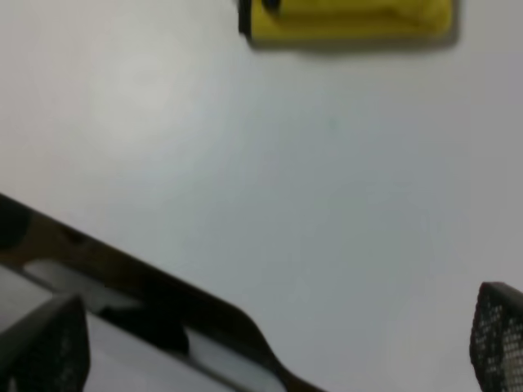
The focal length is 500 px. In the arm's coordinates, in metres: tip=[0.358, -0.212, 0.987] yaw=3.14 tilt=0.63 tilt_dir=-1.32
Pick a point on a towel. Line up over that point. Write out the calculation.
Towel: at (351, 18)
Where the gripper would land: (316, 307)
Gap right in the image: about 0.033 m
Gap up in the image: about 0.214 m
Image right, in the arm's axes = (cos(yaw), sin(yaw)) = (cos(3.14), sin(3.14)) = (-1.000, 0.002)
Image up, in the arm's axes = (-sin(yaw), cos(yaw)) = (-0.002, -1.000)
Move = gap right * image right + gap up * image up = 0.033 * (-1.000, 0.002) + 0.214 * (-0.002, -1.000) = (-0.033, -0.214) m
Goal = tip + move = (0.358, -0.212) + (-0.033, -0.214) = (0.325, -0.426) m
Length of the move = sqrt((-0.033)^2 + (-0.214)^2) = 0.217 m
Lined up before moving (within 0.02 m)? 0.217 >= 0.02, so no
